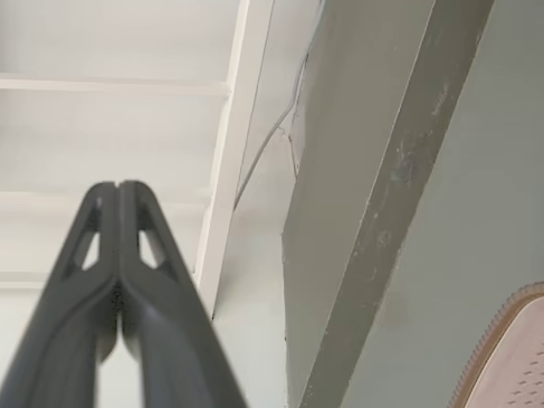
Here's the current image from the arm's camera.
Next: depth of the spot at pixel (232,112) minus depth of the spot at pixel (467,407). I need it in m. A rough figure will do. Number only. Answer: 0.28
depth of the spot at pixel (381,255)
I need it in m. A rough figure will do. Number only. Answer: 0.89
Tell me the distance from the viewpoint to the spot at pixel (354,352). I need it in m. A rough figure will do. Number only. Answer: 1.00
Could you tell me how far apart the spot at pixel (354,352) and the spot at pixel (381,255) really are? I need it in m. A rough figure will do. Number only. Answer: 0.20
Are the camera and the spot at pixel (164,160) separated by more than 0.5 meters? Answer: yes
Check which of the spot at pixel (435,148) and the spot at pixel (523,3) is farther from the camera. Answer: spot at pixel (435,148)
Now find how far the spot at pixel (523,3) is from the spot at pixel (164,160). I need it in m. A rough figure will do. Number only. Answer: 0.67
